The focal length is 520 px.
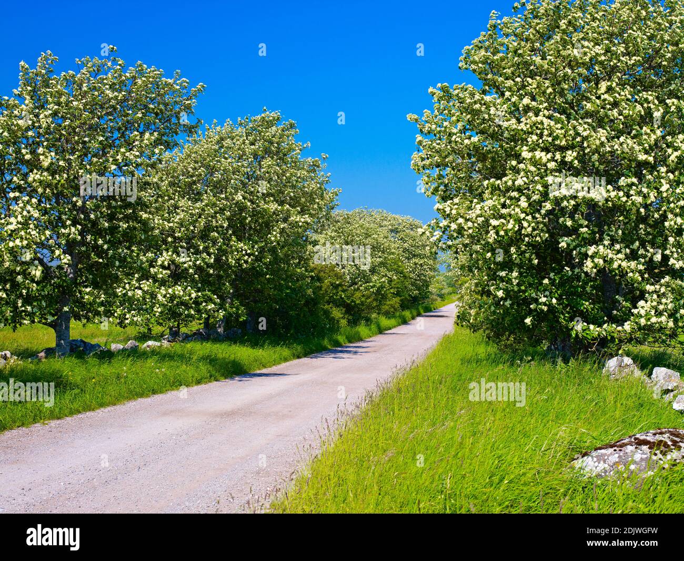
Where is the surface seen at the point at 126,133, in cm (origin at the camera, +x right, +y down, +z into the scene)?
(-742, -505, 1797)

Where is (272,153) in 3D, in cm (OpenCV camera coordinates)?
(-412, -749, 3081)

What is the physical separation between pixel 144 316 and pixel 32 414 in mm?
6585

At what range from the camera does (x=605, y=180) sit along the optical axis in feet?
49.1

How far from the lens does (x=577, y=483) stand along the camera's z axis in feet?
23.8

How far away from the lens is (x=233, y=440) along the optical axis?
10523 millimetres

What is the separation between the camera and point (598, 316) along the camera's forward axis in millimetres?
14688

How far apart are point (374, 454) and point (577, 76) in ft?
42.0

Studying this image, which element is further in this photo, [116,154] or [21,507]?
[116,154]

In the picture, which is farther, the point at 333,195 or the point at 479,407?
the point at 333,195

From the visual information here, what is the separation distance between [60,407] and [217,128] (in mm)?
21198

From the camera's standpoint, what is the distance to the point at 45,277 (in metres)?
16.2

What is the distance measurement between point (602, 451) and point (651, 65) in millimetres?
13228

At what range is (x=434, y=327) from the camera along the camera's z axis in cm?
4503

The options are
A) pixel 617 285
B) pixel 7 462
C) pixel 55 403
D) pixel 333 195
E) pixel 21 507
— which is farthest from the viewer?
pixel 333 195

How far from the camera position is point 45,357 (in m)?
16.4

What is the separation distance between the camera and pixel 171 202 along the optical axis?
23188mm

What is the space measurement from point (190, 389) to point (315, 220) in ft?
66.6

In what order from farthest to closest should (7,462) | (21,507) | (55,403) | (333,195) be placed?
(333,195), (55,403), (7,462), (21,507)

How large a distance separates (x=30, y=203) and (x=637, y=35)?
59.3 feet

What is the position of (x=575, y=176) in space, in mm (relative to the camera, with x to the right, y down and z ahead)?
(6623, -2957, 14812)

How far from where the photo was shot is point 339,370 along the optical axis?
67.8ft

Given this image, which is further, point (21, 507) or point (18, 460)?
point (18, 460)
